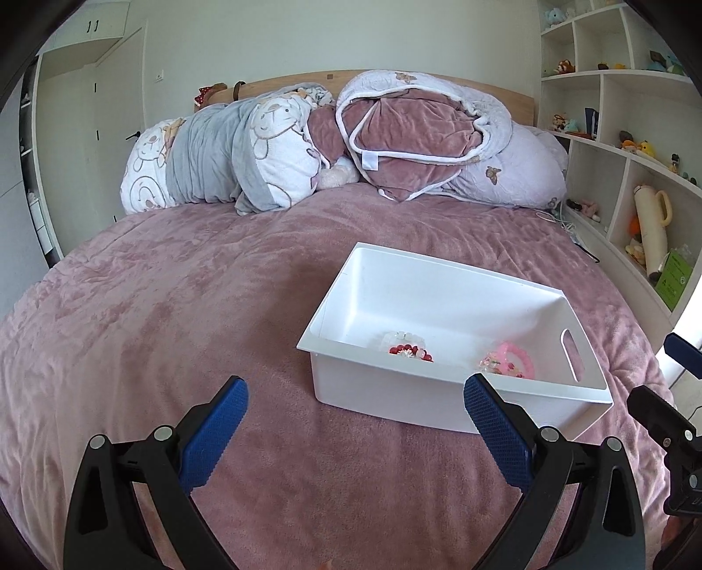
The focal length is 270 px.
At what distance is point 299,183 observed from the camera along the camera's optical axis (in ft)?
2.15

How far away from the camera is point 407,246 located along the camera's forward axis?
56.0cm

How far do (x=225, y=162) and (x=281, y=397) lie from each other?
0.80 m

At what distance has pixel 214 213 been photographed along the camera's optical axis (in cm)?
75.9

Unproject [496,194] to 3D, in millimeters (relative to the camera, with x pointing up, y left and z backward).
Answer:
(368, -486, -776)

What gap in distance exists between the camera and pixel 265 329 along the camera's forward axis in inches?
12.00

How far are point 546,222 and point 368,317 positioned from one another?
0.76m

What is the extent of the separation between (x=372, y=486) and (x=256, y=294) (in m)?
0.28

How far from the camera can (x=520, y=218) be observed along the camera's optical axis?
28.87 inches

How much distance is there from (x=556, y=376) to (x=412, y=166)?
713 mm

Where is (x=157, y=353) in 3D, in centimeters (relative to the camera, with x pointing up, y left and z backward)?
(-6.2, 24.1, -26.2)

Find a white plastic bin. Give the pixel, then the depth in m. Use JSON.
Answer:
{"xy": [443, 401], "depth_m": 0.204}

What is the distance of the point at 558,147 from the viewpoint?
680 mm

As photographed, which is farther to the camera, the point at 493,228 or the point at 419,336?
the point at 493,228

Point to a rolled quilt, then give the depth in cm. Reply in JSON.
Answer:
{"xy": [395, 136], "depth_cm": 67.6}

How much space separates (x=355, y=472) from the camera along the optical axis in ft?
0.67

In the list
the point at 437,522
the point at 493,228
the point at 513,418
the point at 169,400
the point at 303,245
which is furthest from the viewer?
the point at 493,228

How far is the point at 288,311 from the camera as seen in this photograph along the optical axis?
337 mm

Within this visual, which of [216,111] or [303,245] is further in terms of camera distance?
[216,111]

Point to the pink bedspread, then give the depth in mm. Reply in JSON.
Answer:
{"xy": [176, 316], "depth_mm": 320}
